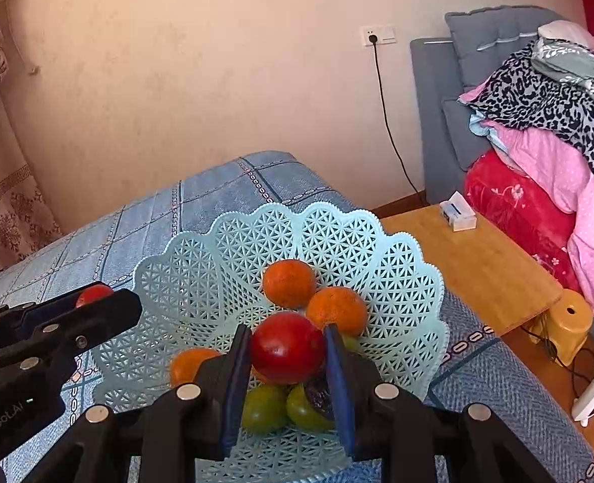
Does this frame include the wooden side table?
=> yes
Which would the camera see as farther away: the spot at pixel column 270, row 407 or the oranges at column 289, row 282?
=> the oranges at column 289, row 282
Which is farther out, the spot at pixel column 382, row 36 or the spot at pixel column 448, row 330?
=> the spot at pixel column 382, row 36
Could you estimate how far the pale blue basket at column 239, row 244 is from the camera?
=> 10.2 inches
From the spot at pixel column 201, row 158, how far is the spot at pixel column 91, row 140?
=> 18.4 inches
